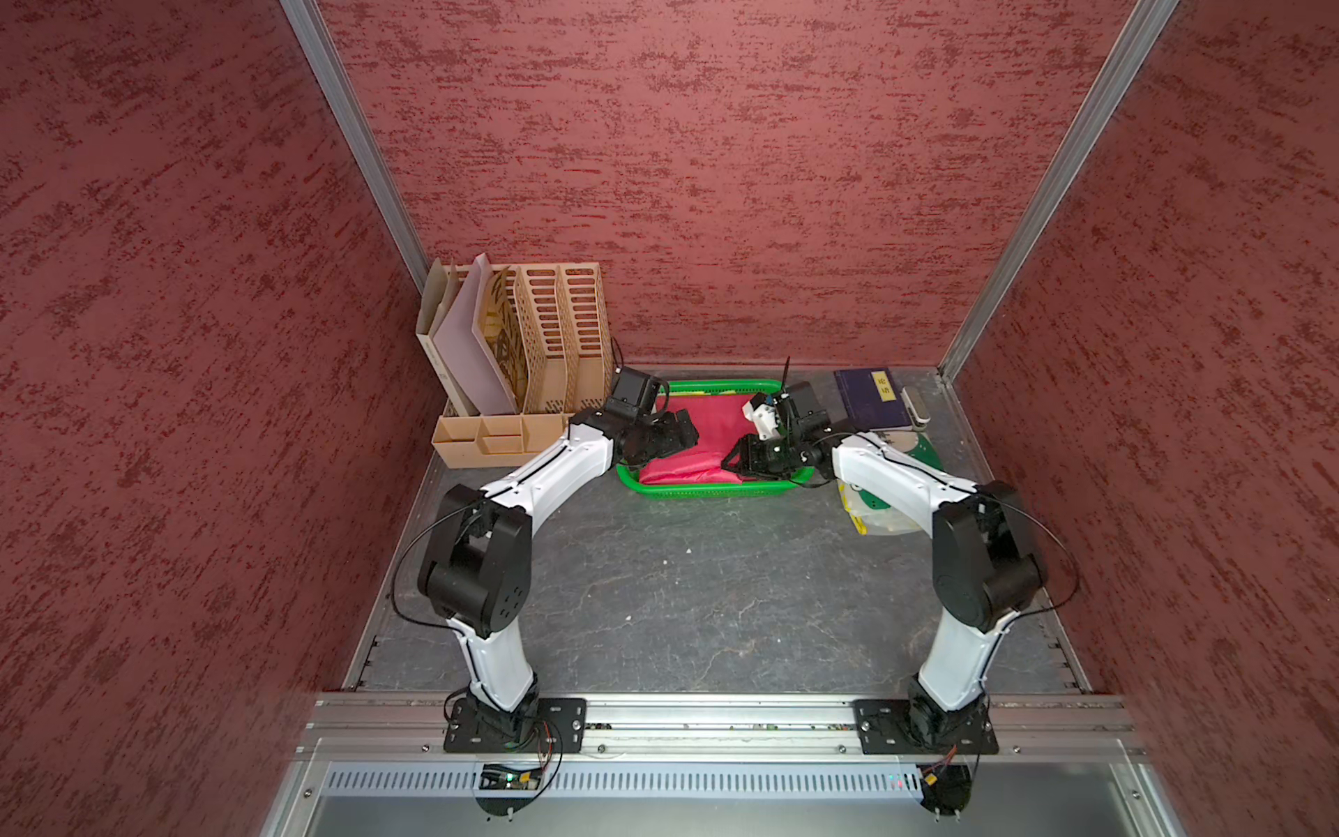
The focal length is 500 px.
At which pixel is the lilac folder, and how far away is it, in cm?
(478, 384), 98.8 cm
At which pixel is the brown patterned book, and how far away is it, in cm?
(501, 326), 102.7 cm
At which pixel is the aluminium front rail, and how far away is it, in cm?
(1097, 728), 76.9 cm
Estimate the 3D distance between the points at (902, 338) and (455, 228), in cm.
100.6
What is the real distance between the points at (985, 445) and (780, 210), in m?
0.696
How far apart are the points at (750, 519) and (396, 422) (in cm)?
71.5
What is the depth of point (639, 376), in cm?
73.4
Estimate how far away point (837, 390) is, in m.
1.198
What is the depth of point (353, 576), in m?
0.858
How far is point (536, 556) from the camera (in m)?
0.931
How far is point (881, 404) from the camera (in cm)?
116.8
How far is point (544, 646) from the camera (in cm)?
83.2
